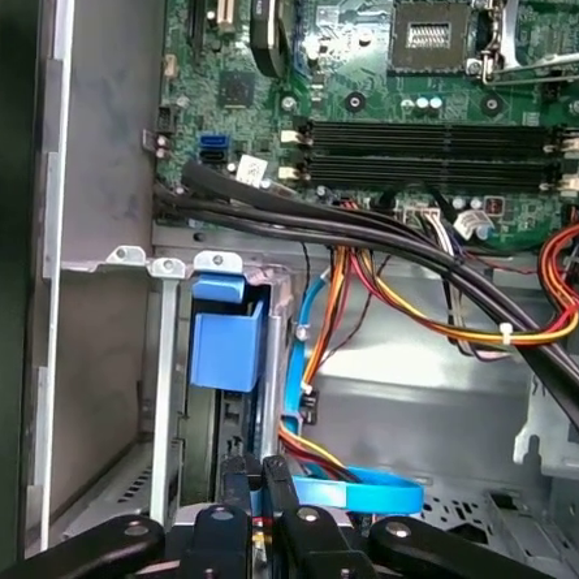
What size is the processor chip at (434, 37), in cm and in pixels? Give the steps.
True size: about 4.1 cm
Edges: (392, 35), (466, 39)
Size in the image = sqrt((466 - 392)^2 + (39 - 35)^2) = 74 px
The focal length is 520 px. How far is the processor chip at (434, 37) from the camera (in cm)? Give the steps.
Depth = focal length * true size / size in the image = 520 * 4.1 / 74 = 28.8 cm
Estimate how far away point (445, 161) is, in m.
0.288
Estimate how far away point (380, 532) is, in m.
0.107
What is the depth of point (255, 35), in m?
0.246
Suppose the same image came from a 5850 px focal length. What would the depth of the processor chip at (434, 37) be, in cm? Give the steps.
Depth = focal length * true size / size in the image = 5850 * 4.1 / 74 = 324.1 cm
